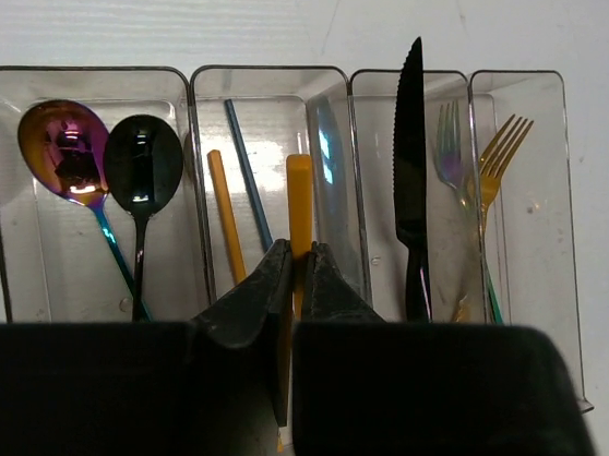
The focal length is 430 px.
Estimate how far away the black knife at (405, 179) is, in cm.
25.5
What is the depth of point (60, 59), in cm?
22.1
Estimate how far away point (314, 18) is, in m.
0.274
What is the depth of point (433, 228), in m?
0.306
